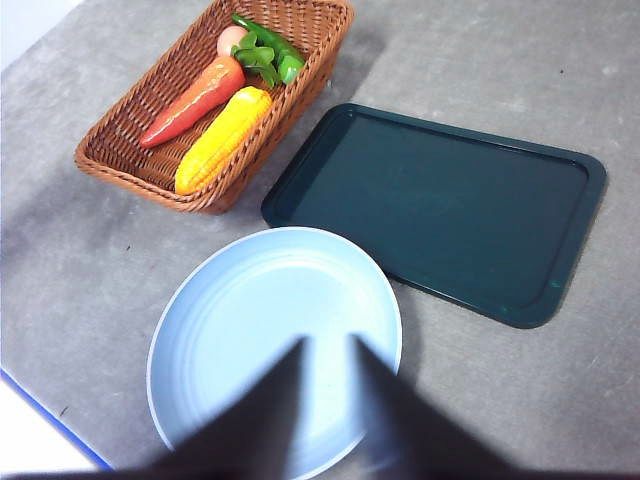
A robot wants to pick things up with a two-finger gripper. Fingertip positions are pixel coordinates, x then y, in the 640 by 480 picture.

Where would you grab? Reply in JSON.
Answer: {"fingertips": [[340, 297], [405, 267]]}

